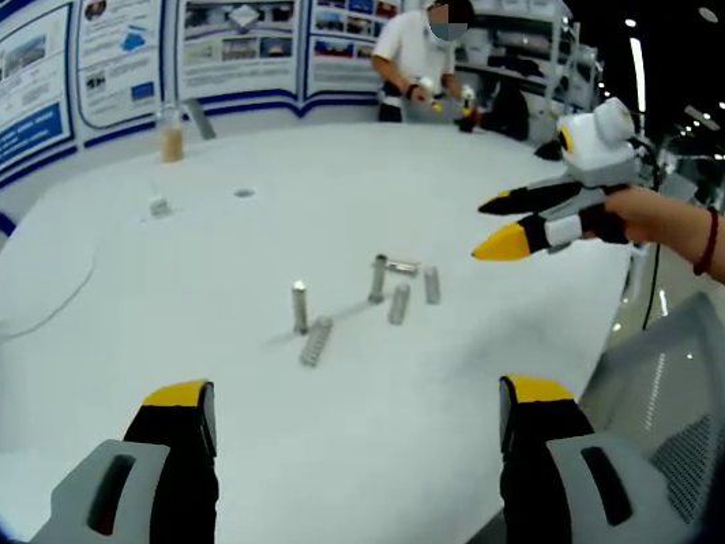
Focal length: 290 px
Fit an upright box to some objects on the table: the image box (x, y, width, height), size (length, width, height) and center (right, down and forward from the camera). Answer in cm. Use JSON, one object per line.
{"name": "silver metal cylinder", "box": [292, 281, 17, 54], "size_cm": [1.3, 0.8, 5.7], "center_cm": [-5.6, 3.8, 26.1]}

